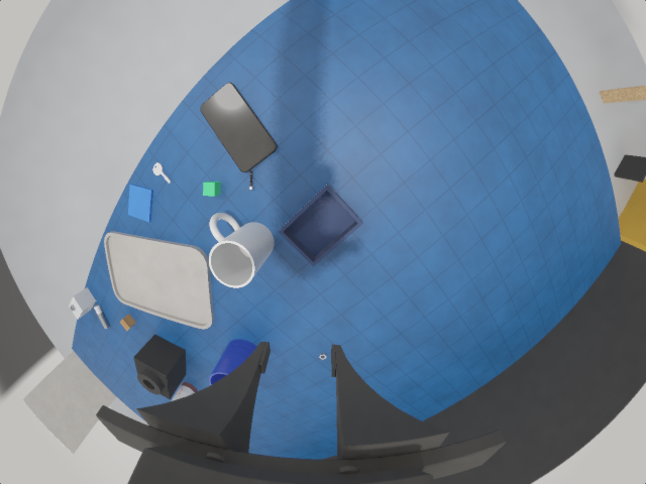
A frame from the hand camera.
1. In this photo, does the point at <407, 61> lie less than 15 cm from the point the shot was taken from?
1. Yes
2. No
2
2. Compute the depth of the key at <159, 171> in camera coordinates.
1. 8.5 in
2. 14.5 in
2
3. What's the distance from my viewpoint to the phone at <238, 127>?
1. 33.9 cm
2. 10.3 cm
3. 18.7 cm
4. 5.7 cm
1
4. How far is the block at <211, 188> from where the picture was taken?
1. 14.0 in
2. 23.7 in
1
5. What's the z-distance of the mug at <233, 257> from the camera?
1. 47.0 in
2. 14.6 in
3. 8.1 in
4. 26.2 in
2
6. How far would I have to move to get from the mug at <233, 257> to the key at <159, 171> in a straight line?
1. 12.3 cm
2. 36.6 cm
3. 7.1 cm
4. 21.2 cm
4
